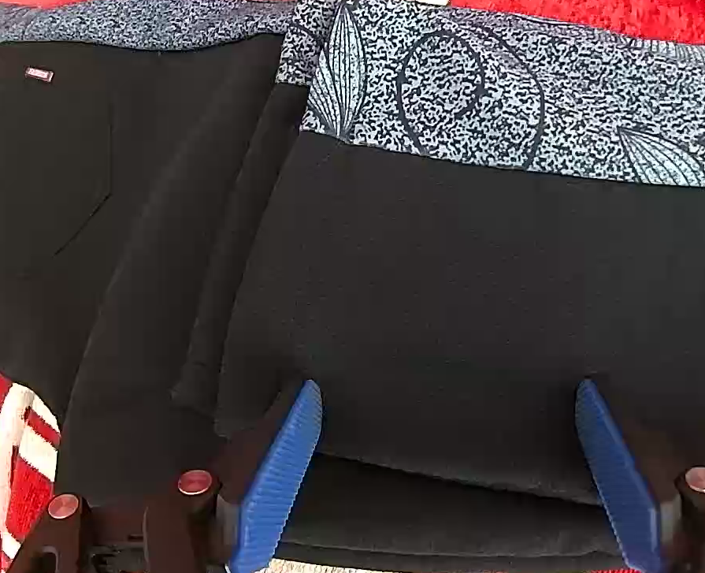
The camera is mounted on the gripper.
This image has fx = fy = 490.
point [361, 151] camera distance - 5.3 inches
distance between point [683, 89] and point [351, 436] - 5.4 inches
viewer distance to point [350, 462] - 4.5 inches
